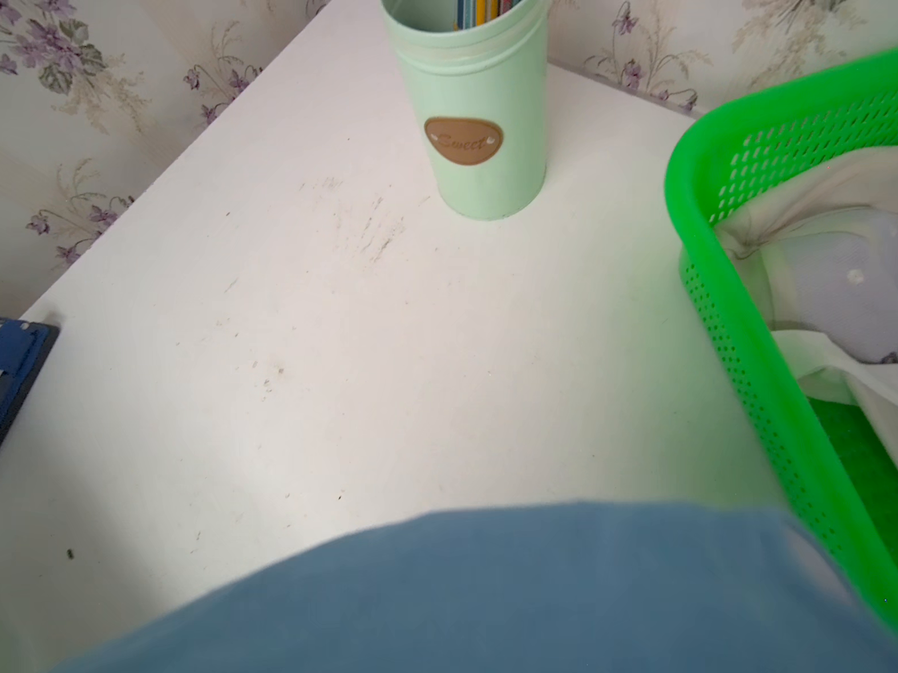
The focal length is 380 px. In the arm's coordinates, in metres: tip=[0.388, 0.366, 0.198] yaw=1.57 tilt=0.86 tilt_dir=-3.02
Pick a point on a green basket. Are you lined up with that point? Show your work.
Green basket: at (804, 124)
Where the gripper would land, going straight down: (513, 525)
Error right in the image ≈ 0.199 m
Error up in the image ≈ 0.224 m
Image right, in the arm's axes = (cos(yaw), sin(yaw)) = (cos(1.57), sin(1.57)) = (0.001, 1.000)
Image up, in the arm's axes = (-sin(yaw), cos(yaw)) = (-1.000, 0.001)
Move = error right × image right + error up × image up = 0.199 × (0.001, 1.000) + 0.224 × (-1.000, 0.001) = (-0.224, 0.199) m
Target = tip + move = (0.388, 0.366) + (-0.224, 0.199) = (0.164, 0.565) m
Length of the move = √((-0.224)² + 0.199²) = 0.300 m
Lined up (within 0.02 m)? 0.300 ≥ 0.02, so no
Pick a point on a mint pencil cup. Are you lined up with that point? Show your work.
Mint pencil cup: at (473, 72)
Where the gripper would land, going straight down: (513, 525)
Error right in the image ≈ -0.008 m
Error up in the image ≈ 0.236 m
Image right, in the arm's axes = (cos(yaw), sin(yaw)) = (cos(1.57), sin(1.57)) = (0.001, 1.000)
Image up, in the arm's axes = (-sin(yaw), cos(yaw)) = (-1.000, 0.001)
Move = error right × image right + error up × image up = -0.008 × (0.001, 1.000) + 0.236 × (-1.000, 0.001) = (-0.236, -0.008) m
Target = tip + move = (0.388, 0.366) + (-0.236, -0.008) = (0.152, 0.358) m
Length of the move = √((-0.236)² + (-0.008)²) = 0.236 m
Lined up (within 0.02 m)? 0.236 ≥ 0.02, so no
